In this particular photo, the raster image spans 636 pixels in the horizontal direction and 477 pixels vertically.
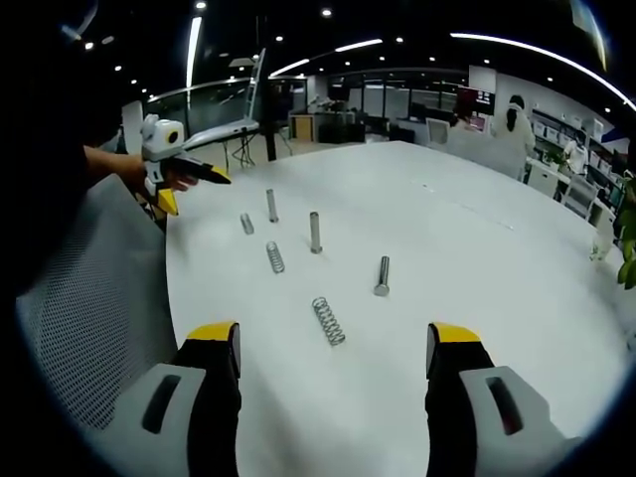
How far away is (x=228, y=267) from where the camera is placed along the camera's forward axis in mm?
269

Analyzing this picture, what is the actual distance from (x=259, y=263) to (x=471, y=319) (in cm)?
27.5

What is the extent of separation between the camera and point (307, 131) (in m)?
4.80

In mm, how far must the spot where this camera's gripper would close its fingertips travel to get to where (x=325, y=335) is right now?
70

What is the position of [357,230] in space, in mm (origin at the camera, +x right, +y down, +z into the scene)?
(51, -10, 338)

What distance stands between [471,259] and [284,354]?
28.3 cm

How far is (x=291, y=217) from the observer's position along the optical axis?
15.02 inches

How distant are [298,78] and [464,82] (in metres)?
4.29

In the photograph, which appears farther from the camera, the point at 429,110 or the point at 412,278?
the point at 429,110

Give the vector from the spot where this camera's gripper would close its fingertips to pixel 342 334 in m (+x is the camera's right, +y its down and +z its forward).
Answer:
(0.011, 0.031, 0.059)

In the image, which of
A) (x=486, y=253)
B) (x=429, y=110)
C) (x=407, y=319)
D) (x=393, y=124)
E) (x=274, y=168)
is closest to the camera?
(x=407, y=319)

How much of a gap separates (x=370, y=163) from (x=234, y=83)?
534.8cm

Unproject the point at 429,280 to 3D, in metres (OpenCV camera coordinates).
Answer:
(0.130, 0.056, 0.238)

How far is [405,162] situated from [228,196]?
617 mm

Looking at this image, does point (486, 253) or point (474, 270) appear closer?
point (474, 270)

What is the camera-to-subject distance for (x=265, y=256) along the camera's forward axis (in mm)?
290

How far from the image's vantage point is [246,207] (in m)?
0.42

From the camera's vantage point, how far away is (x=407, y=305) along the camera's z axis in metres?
0.21

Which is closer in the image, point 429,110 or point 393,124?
point 429,110

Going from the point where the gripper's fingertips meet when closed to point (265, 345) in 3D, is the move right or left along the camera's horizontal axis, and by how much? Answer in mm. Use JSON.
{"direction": "left", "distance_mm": 61}

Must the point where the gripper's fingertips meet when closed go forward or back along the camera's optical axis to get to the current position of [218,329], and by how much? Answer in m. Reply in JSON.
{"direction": "back", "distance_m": 0.055}

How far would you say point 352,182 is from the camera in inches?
20.73

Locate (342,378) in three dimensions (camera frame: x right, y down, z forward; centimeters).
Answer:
(1.4, 12.0, 14.9)

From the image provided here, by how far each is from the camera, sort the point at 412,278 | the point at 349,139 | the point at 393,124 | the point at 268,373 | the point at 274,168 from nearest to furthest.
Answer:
the point at 268,373 < the point at 412,278 < the point at 274,168 < the point at 393,124 < the point at 349,139

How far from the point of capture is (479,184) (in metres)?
0.56

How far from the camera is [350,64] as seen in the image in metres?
4.18

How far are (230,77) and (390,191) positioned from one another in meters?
5.64
